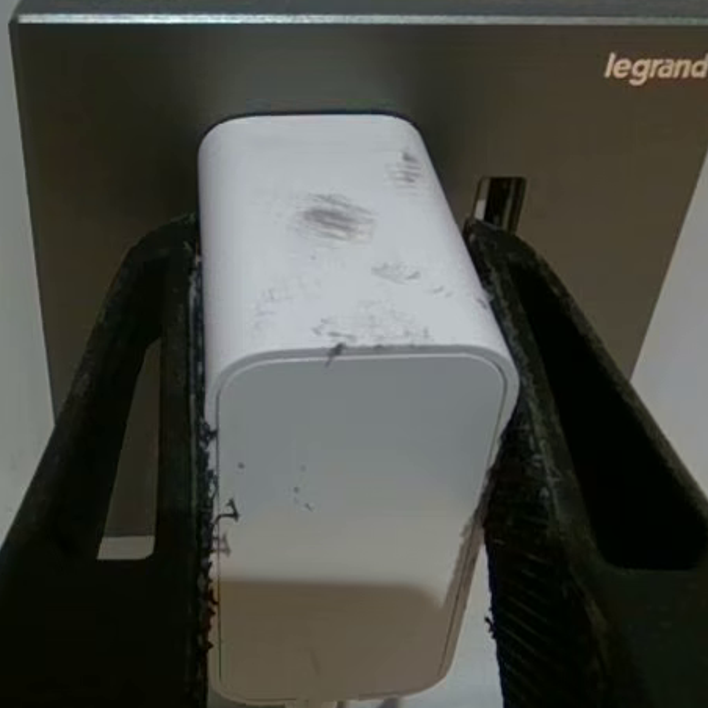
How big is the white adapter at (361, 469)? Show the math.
Physical span ≈ 6.9 cm
Endpoints: (353, 114), (367, 697)
Apparent span = sqrt((367 - 353)^2 + (697 - 114)^2) = 583 px
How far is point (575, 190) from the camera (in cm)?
12.8
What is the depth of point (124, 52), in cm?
11.5
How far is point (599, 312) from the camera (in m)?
0.140
